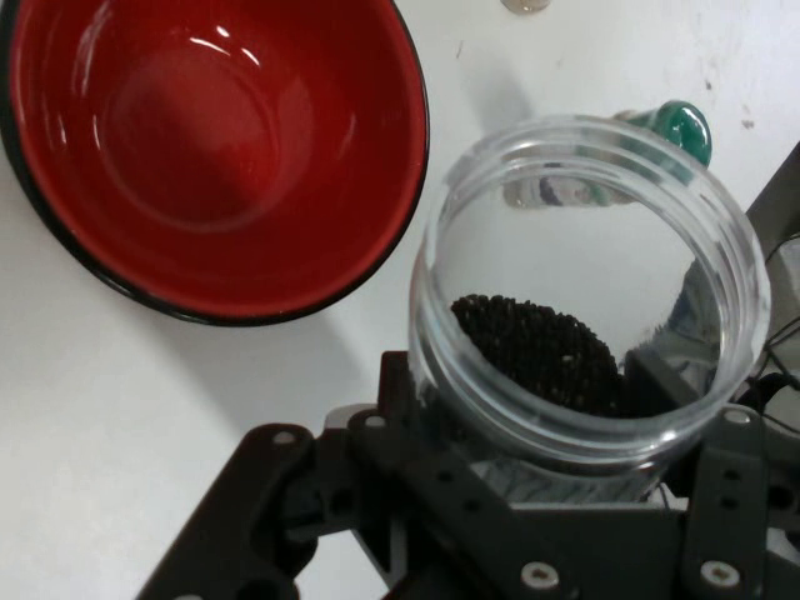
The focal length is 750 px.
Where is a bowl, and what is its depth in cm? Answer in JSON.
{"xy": [213, 139], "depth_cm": 31.7}
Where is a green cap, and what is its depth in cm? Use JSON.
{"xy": [680, 126], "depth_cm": 32.6}
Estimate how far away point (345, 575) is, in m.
0.36
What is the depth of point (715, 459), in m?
0.12
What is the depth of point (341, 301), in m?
0.36
